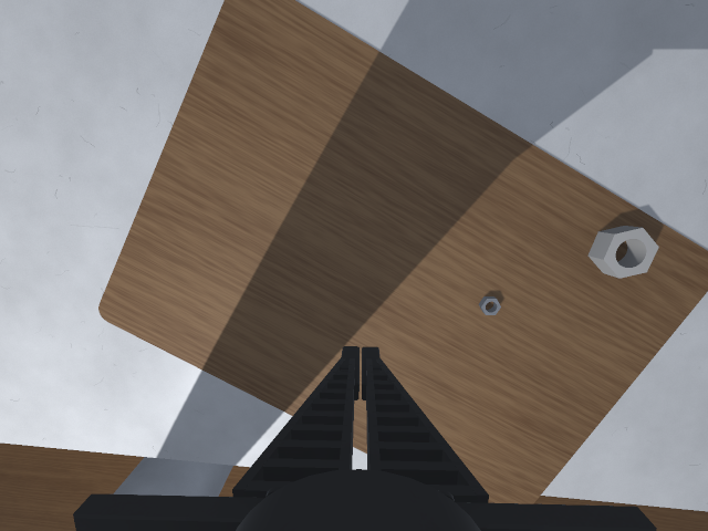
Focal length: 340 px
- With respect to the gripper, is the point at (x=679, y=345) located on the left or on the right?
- Right.
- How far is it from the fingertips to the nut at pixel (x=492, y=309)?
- 13.5 centimetres.
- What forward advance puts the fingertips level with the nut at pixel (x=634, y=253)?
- 8.4 centimetres.
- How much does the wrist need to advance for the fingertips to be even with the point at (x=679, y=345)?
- 9.3 centimetres.
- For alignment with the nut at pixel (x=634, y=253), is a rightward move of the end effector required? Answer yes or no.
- Yes.
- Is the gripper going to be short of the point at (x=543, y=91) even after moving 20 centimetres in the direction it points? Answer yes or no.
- No.
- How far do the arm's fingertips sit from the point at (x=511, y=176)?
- 16.9 centimetres.
